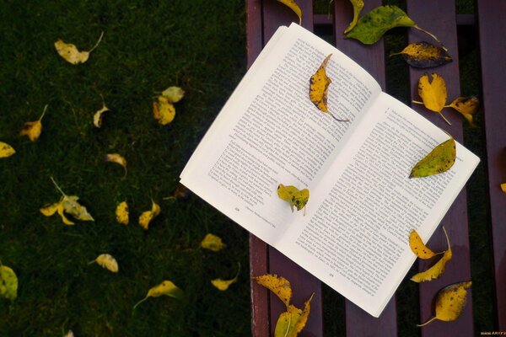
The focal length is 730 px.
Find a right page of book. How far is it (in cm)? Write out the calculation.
Location: (376, 205)
Edges: (331, 286), (425, 119)
Size in the image = sqrt((425 - 331)^2 + (286 - 119)^2) = 192 px
Physical size ≈ 18.9 cm
Distance from the camera = focal length * physical size / size in the image = 730 * 18.9 / 192 = 71.9 cm
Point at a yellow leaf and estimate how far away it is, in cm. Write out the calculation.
Location: (450, 302)
Edges: (422, 326), (470, 280)
Size in the image = sqrt((470 - 422)^2 + (326 - 280)^2) = 66 px
Physical size ≈ 6.4 cm
Distance from the camera = focal length * physical size / size in the image = 730 * 6.4 / 66 = 70.8 cm
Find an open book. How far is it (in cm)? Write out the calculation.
Location: (327, 168)
Edges: (239, 87), (413, 256)
Size in the image = sqrt((413 - 239)^2 + (256 - 87)^2) = 243 px
Physical size ≈ 24.1 cm
Distance from the camera = focal length * physical size / size in the image = 730 * 24.1 / 243 = 72.4 cm
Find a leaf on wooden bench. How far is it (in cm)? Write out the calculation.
Location: (424, 55)
Edges: (390, 54), (451, 58)
Size in the image = sqrt((451 - 390)^2 + (58 - 54)^2) = 61 px
Physical size ≈ 6.1 cm
Distance from the camera = focal length * physical size / size in the image = 730 * 6.1 / 61 = 73.0 cm
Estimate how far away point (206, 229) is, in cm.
93.8
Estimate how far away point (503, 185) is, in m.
0.72
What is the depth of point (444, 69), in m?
0.73
